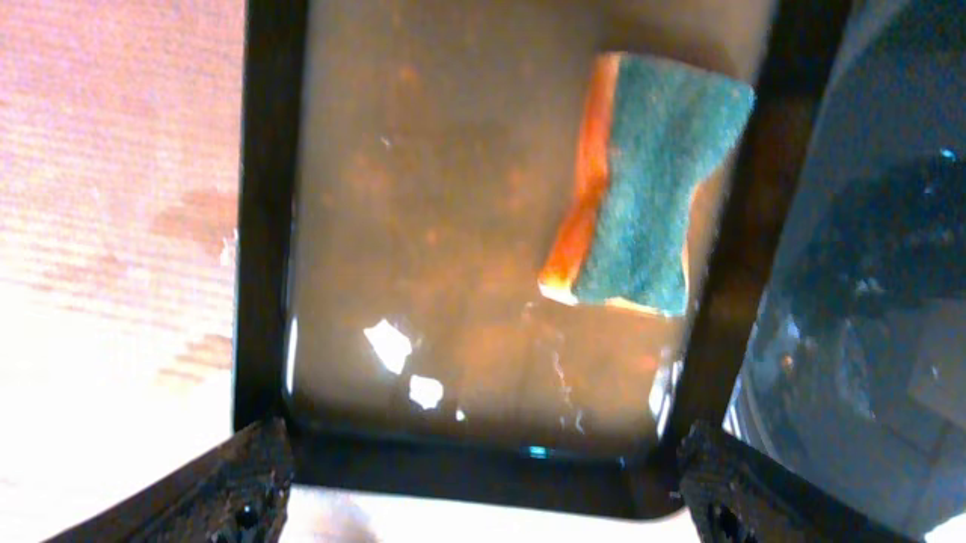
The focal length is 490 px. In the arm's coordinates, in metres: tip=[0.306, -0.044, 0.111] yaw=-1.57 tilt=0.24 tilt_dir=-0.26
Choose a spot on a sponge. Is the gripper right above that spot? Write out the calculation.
Sponge: at (666, 110)
Where the gripper would land: (465, 290)
Gap right in the image ≈ 0.071 m
Gap up in the image ≈ 0.072 m
Image right, in the arm's axes = (cos(yaw), sin(yaw)) = (cos(-1.57), sin(-1.57)) = (0.001, -1.000)
Image up, in the arm's axes = (-sin(yaw), cos(yaw)) = (1.000, 0.001)
Move = gap right · image right + gap up · image up = 0.071 · (0.001, -1.000) + 0.072 · (1.000, 0.001) = (0.072, -0.071) m
Goal = tip + move = (0.306, -0.044) + (0.072, -0.071) = (0.378, -0.115) m
Distance to move = √(0.072² + (-0.071)²) = 0.101 m
Lined up (within 0.02 m)? 0.101 ≥ 0.02, so no
